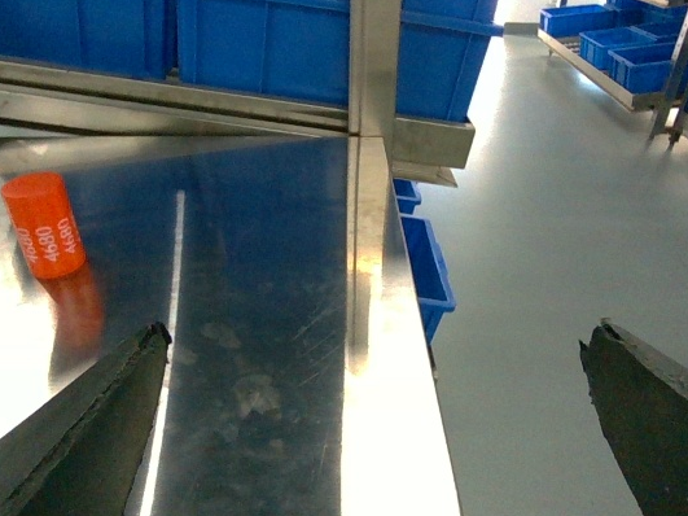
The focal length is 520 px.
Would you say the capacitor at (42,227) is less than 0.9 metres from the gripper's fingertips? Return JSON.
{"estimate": true}
